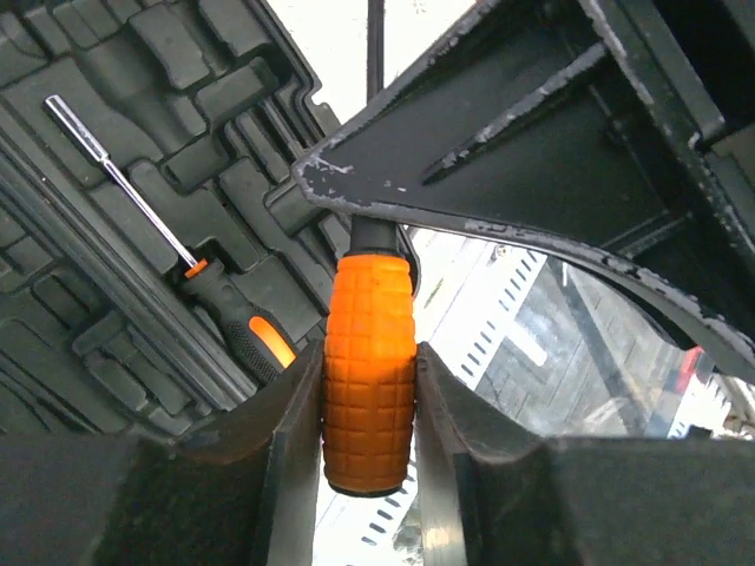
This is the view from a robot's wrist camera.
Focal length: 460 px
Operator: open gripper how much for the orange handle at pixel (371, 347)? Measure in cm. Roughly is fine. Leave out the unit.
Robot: 2
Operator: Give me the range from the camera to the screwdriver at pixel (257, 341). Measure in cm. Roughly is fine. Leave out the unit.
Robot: 26
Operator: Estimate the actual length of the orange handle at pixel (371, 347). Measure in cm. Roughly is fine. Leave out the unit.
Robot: 6
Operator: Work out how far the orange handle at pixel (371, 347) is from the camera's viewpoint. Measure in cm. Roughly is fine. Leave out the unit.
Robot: 12
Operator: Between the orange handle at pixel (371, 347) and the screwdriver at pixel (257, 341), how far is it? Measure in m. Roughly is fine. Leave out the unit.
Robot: 0.16
